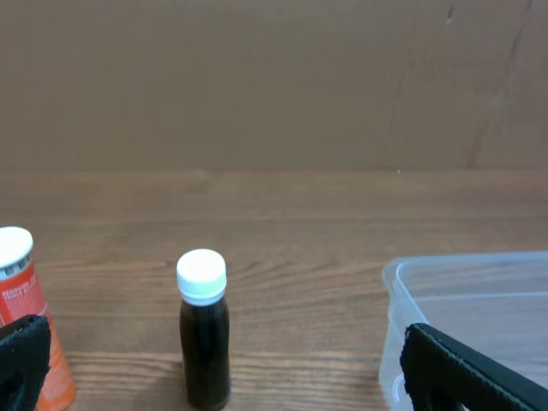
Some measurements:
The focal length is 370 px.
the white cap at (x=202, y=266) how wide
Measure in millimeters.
28 mm.
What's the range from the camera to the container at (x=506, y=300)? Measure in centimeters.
26.8 cm.
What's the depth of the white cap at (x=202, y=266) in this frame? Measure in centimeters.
22.0 cm.
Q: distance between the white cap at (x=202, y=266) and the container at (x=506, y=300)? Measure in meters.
0.227 m.
